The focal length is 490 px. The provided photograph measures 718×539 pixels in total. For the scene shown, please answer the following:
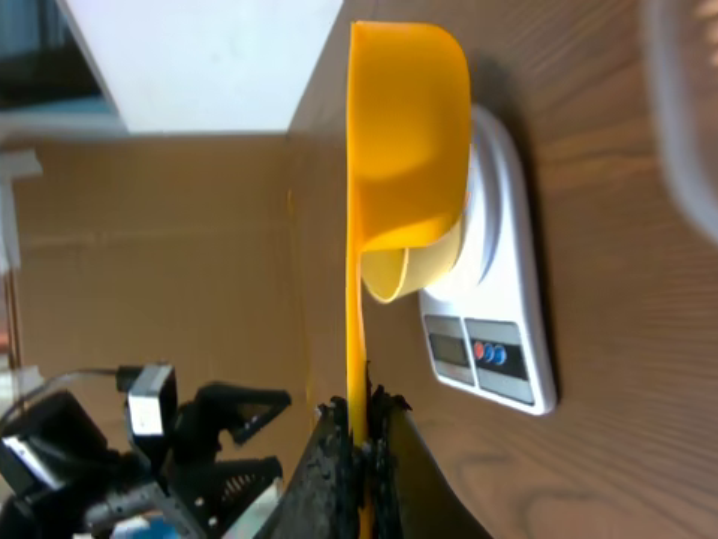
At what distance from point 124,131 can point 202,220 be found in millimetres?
256

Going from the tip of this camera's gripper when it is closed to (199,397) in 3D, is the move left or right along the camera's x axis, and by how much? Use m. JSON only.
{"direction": "left", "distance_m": 0.146}

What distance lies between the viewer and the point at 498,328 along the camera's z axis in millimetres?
330

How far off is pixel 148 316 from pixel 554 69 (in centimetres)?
97.5

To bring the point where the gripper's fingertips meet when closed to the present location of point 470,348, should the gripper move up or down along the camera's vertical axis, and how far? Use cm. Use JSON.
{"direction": "down", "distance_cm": 2.5}

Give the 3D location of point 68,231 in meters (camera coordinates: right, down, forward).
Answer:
(-0.620, -0.081, 1.016)

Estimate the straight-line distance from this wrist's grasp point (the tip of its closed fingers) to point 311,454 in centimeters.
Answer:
1.8

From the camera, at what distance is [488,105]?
351mm

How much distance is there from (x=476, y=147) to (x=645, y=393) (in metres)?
0.170

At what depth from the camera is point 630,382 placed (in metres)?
0.256

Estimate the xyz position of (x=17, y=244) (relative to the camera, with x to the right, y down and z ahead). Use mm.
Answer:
(-714, -52, 992)

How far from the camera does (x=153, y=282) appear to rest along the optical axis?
1.050m

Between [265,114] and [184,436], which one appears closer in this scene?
[184,436]

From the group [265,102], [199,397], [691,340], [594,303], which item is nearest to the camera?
[691,340]

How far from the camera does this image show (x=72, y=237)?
1017mm

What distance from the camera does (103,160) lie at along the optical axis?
104.3cm

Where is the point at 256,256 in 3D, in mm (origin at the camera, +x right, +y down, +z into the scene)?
(-235, -29, 1112)

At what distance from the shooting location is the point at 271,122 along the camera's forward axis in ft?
3.535

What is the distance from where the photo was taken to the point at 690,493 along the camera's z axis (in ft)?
0.749

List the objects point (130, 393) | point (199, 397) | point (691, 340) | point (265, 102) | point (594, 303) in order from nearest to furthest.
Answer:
point (691, 340) → point (594, 303) → point (130, 393) → point (199, 397) → point (265, 102)

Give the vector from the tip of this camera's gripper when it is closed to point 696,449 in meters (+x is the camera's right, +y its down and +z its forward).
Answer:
(0.157, 0.048, 0.129)

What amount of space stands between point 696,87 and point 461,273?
21.4cm

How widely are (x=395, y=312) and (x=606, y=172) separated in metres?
0.338

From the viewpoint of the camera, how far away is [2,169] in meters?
0.997

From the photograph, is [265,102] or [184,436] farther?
[265,102]

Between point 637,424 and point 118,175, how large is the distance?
1.078 m

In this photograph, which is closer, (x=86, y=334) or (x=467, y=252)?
(x=467, y=252)
